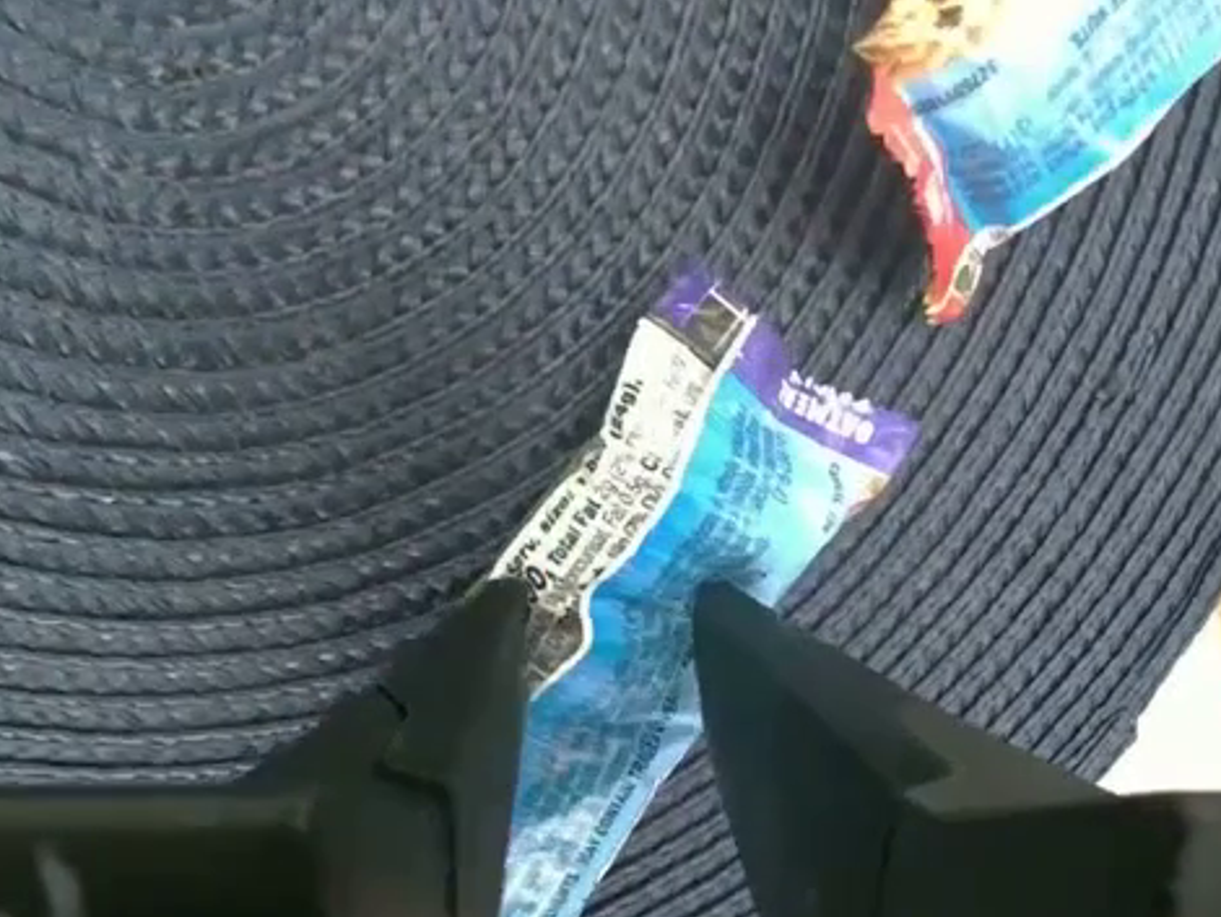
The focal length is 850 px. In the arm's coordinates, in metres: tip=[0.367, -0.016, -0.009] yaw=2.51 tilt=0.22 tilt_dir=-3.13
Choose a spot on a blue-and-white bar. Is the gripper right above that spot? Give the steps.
Blue-and-white bar: at (697, 552)
Going straight down, the gripper lands at: (612, 612)
Error right in the picture ≈ 0.009 m
Error up in the picture ≈ 0.009 m
Picture right, in the arm's axes = (cos(yaw), sin(yaw)) = (cos(2.51), sin(2.51)) = (-0.807, 0.590)
Picture up, in the arm's axes = (-sin(yaw), cos(yaw)) = (-0.590, -0.807)
Move = error right × picture right + error up × picture up = 0.009 × (-0.807, 0.590) + 0.009 × (-0.590, -0.807) = (-0.013, -0.002) m
New position = tip + move = (0.367, -0.016) + (-0.013, -0.002) = (0.354, -0.018) m
Length of the move = √((-0.013)² + (-0.002)²) = 0.013 m
Lined up (within 0.02 m)? 0.013 < 0.02, so yes
